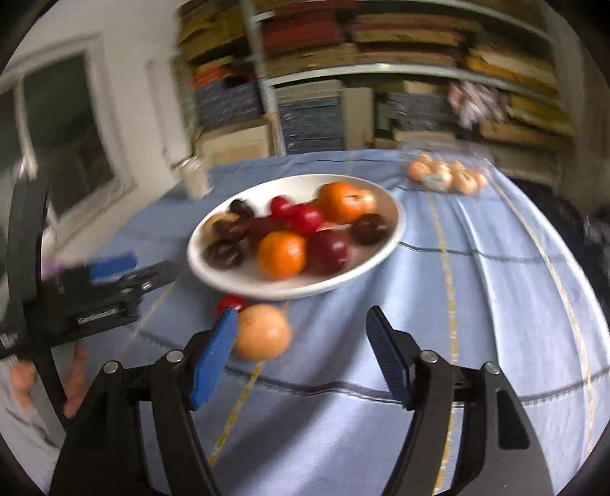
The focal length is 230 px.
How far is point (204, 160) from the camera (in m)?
1.46
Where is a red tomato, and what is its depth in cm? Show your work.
Location: (233, 298)
Edges: (215, 307), (245, 300)
Size in the image = sqrt((245 - 215)^2 + (307 - 300)^2) = 31 px
Physical size ≈ 2.7 cm
Depth = focal length * physical size / size in the image = 230 * 2.7 / 31 = 20.0 cm
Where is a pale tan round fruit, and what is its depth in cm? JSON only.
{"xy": [263, 333], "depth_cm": 15.7}
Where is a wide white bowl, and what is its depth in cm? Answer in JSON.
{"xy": [244, 279], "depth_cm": 23.5}
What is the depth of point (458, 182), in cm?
31.8
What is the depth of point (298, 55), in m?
0.95
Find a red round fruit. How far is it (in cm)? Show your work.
Location: (305, 219)
Edges: (291, 210), (317, 229)
Size in the image = sqrt((317 - 291)^2 + (229 - 210)^2) = 32 px
Physical size ≈ 2.9 cm
Depth = focal length * physical size / size in the image = 230 * 2.9 / 32 = 20.8 cm
